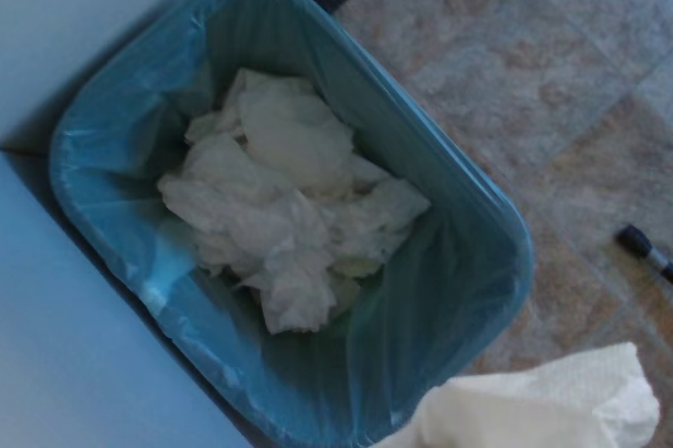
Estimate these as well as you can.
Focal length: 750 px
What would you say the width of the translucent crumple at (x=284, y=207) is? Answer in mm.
I'd put it at 252mm.
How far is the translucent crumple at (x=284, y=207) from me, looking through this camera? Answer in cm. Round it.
It's 79cm away.
